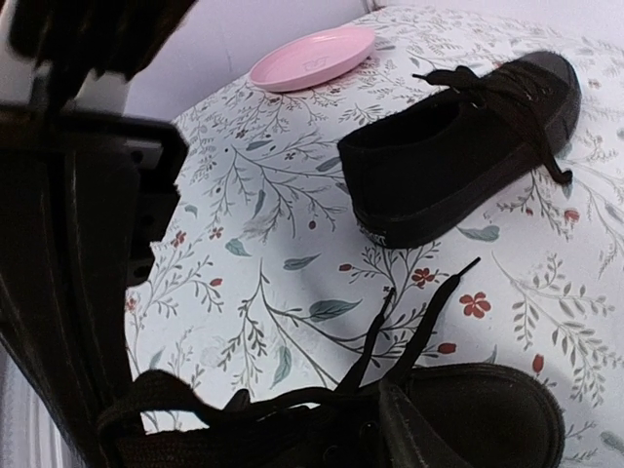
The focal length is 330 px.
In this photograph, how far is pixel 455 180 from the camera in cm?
17.9

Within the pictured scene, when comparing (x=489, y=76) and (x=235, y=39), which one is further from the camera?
(x=235, y=39)

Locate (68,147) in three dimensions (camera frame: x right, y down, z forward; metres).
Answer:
(-0.063, -0.022, 0.068)

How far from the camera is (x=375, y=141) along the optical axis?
0.183m

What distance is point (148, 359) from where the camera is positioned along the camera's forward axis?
21.5cm

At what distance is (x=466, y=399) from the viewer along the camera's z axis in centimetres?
10.4

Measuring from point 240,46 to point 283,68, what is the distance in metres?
0.191

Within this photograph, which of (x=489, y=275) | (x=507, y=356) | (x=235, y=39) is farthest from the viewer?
(x=235, y=39)

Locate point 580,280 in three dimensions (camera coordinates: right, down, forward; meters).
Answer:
(0.150, 0.027, 0.143)

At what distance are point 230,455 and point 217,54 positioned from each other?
0.683m

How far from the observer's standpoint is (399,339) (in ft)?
0.549

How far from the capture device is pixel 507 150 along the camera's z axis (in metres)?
0.182

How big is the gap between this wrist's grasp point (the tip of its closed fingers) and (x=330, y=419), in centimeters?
3.0

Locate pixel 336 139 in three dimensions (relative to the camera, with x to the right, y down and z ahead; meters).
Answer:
(0.023, -0.088, 0.309)

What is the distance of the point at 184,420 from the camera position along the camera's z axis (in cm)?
17.4

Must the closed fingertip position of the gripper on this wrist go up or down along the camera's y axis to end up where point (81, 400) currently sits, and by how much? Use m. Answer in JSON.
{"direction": "up", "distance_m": 0.019}

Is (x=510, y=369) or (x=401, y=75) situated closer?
(x=510, y=369)

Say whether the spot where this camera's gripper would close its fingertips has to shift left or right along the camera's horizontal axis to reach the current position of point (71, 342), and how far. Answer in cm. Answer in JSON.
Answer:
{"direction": "left", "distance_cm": 5.0}

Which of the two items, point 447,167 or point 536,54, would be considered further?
point 536,54

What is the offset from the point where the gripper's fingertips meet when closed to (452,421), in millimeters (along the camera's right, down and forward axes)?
(50, 17, 7)

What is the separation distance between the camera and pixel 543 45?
311 millimetres

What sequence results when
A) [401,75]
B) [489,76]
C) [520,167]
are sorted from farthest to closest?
[401,75], [489,76], [520,167]

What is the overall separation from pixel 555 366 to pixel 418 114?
0.166 m

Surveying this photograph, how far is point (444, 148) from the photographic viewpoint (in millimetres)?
180

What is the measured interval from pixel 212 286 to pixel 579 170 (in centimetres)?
29.0

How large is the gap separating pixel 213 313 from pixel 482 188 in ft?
0.653

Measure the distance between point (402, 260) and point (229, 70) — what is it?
58.7 cm
